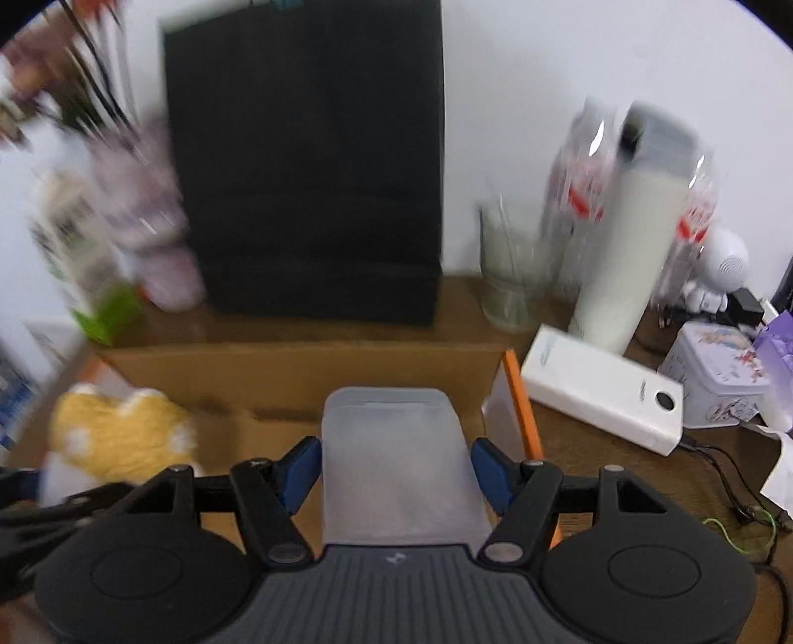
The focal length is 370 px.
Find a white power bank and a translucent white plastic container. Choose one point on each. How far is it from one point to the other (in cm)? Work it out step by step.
White power bank: pixel (605, 397), depth ≈ 26.2 cm
Translucent white plastic container: pixel (397, 456), depth ≈ 13.1 cm
Difference across the image ≈ 16.6 cm
Depth difference = 26.2 - 13.1 = 13.1 cm
Total distance = √(difference across the image² + depth difference²) = √(16.6² + 13.1²) = 21.1 cm
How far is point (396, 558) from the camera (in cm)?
5.5
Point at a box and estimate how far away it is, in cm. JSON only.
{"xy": [298, 368], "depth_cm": 25.6}
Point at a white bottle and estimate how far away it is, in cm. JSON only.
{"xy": [640, 247], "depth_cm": 23.7}
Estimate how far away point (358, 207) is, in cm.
29.3
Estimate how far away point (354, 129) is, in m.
0.246
